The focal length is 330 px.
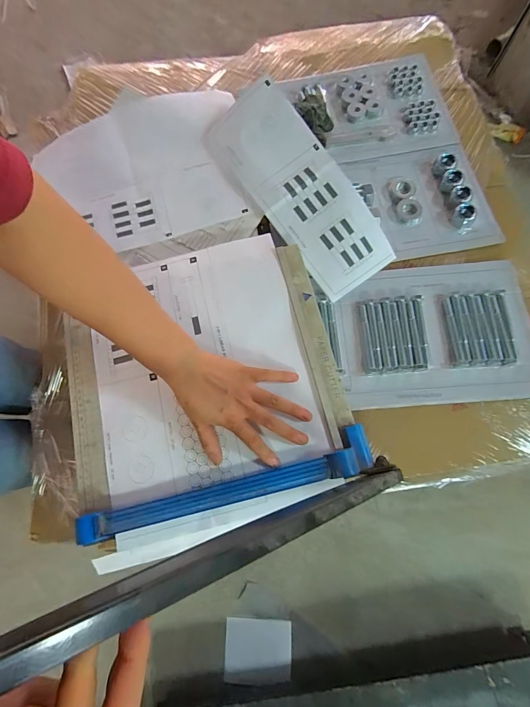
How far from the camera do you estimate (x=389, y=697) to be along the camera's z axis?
2.626 ft

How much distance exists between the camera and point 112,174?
0.62 m

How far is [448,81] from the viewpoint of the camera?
66.7 centimetres

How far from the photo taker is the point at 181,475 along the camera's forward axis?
433 millimetres

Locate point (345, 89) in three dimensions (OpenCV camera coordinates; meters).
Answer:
(0.154, -0.508, 0.642)

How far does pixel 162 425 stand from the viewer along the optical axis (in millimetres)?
451

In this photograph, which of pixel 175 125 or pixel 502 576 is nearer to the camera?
pixel 175 125

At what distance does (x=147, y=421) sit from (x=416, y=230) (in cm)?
53.6

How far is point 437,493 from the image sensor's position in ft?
3.36

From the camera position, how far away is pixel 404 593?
0.97 metres

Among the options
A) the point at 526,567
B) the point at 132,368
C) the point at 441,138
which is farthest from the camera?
the point at 526,567

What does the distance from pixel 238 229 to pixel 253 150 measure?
14.0 centimetres

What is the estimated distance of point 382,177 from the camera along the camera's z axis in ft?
1.99

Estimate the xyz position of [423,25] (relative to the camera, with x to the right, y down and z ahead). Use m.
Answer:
(0.342, -0.707, 0.717)

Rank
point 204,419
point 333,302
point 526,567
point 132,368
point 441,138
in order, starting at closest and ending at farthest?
1. point 204,419
2. point 132,368
3. point 333,302
4. point 441,138
5. point 526,567

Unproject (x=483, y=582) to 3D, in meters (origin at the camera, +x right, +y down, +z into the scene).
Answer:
(0.633, 0.666, 0.967)

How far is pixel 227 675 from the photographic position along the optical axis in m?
0.95

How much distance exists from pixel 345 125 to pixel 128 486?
725 mm

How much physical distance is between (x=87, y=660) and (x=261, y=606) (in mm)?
1039

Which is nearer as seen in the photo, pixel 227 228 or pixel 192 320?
pixel 192 320

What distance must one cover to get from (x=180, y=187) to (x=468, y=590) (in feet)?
4.23

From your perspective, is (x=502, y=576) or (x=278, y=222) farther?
(x=502, y=576)

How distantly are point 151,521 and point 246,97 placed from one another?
0.70 meters
